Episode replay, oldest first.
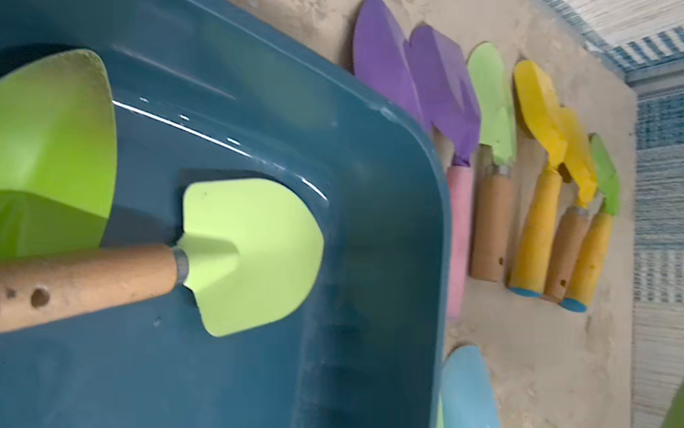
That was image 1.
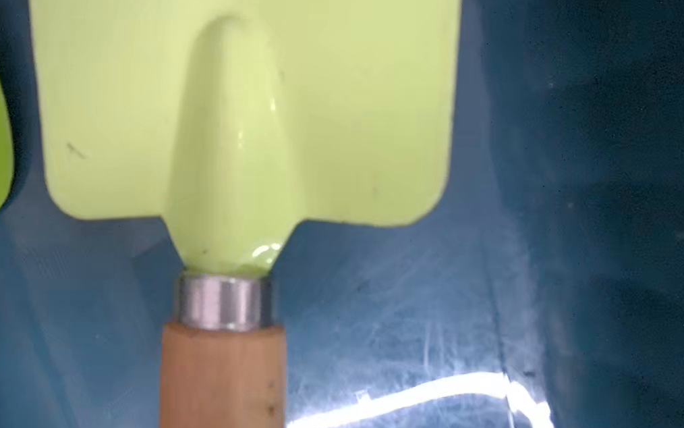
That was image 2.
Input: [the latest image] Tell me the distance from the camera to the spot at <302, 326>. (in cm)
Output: Its depth is about 14.3 centimeters.
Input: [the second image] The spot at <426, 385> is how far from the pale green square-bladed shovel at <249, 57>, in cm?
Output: Roughly 11.0 centimeters in a straight line.
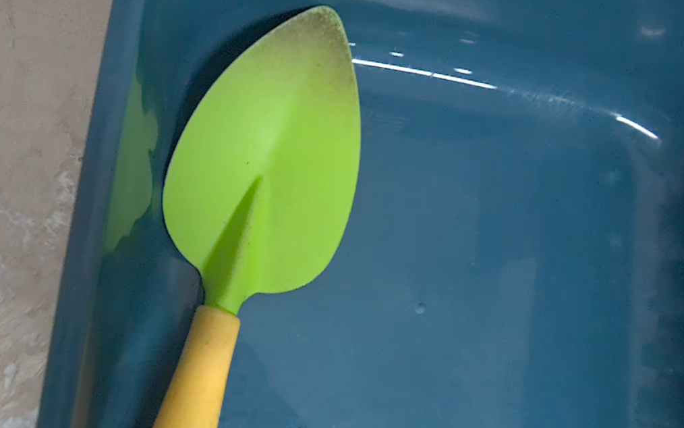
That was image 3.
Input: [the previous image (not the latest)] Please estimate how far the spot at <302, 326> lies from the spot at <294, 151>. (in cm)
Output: It comes to 7.6 centimeters.
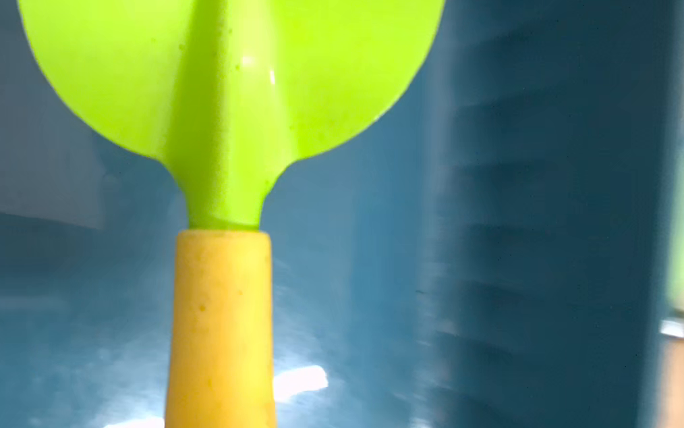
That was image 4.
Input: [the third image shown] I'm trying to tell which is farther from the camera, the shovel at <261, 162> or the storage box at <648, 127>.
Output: The storage box, by depth.
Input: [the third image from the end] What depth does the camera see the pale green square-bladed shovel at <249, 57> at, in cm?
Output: 7.6 centimeters or so.
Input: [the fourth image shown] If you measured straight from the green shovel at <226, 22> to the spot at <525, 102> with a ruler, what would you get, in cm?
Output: Best guess: 13.9 centimeters.
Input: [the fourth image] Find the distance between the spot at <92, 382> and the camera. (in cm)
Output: 14.4 centimeters from the camera.
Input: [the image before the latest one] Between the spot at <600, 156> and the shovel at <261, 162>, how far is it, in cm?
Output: Just about 14.6 centimeters.
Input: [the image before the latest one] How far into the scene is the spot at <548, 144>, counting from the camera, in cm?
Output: 21.7 centimeters, roughly.
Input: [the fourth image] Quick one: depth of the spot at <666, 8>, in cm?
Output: The spot at <666, 8> sits about 16.2 centimeters away.
